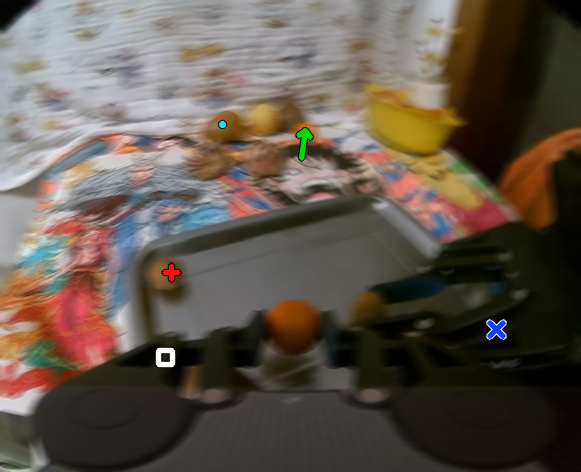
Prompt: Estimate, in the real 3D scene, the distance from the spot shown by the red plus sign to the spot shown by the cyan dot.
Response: 0.278 metres.

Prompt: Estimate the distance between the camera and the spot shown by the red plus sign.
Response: 0.200 metres.

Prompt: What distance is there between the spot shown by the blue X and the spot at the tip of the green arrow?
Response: 0.422 metres.

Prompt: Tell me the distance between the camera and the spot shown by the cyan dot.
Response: 0.376 metres.

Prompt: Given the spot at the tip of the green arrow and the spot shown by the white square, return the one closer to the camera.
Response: The spot shown by the white square.

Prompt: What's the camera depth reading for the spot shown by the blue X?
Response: 0.108 metres.

